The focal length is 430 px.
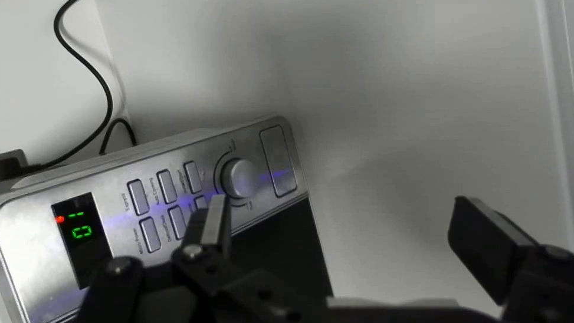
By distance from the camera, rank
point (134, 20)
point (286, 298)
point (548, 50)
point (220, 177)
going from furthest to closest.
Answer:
point (134, 20)
point (220, 177)
point (548, 50)
point (286, 298)

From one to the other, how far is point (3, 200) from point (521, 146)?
0.969ft

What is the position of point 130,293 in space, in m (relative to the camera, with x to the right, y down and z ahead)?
(-0.036, 0.031, 0.098)

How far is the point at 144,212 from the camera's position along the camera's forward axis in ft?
0.911

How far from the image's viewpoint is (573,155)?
26.0 cm

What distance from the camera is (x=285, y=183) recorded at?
0.363m

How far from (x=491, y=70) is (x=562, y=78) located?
37 mm

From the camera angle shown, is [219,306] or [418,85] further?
[418,85]

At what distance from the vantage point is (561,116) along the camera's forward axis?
0.830ft

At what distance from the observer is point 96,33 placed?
0.651 meters

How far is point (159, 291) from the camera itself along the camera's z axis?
0.108 metres

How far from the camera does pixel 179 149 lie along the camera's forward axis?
0.296 m

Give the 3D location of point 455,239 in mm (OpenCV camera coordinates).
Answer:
(63, 29, 165)

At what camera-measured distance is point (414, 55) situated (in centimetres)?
28.5

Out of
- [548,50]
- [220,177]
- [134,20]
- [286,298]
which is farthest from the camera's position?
[134,20]

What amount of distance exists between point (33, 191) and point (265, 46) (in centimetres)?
22.1

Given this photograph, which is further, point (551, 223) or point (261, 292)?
point (551, 223)

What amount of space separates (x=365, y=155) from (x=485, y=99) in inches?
3.80

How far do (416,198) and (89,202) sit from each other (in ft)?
0.723

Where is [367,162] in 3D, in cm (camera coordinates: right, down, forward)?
(6.1, 0.1, 33.5)

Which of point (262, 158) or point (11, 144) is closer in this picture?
point (262, 158)

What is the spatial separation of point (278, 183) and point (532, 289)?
265mm

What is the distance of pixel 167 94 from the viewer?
0.537 meters
